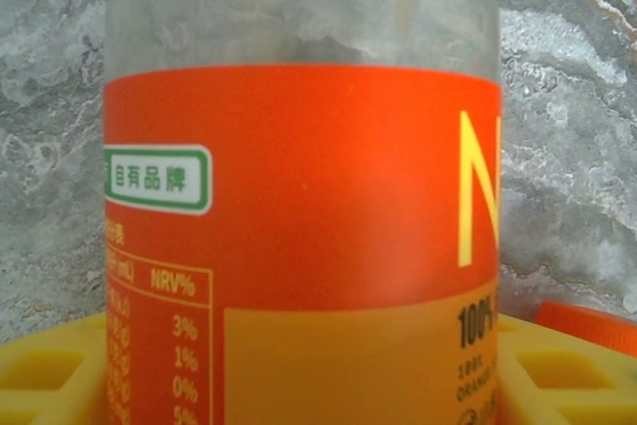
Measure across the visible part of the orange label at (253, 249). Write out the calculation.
Real size ≈ 5.0 cm
Opposite edges: (108, 249), (496, 249)
Apparent size = 496 - 108 = 388 px
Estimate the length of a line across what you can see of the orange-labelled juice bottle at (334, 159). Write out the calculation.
Real size ≈ 5.0 cm
Opposite edges: (105, 159), (499, 159)
Apparent size = 499 - 105 = 394 px
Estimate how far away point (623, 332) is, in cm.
8.3
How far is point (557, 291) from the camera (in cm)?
11.4
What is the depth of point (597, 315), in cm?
9.1
